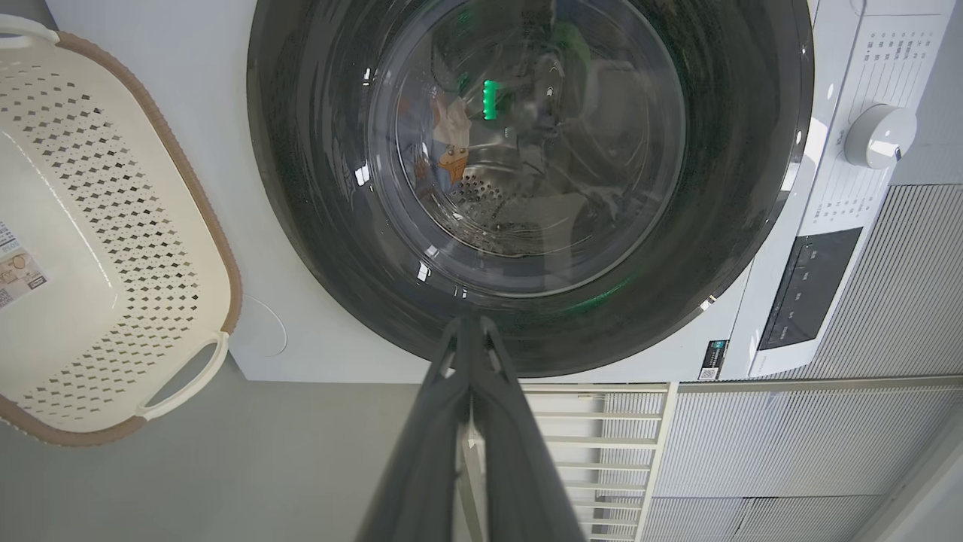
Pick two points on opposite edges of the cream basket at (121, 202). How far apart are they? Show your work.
Actual size ≈ 30.3 cm
Opposite edges: (121, 63), (121, 439)
Apparent size = 439 − 63 = 376 px
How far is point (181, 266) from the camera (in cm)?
38.8
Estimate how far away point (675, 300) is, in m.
0.34
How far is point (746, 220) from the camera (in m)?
0.30
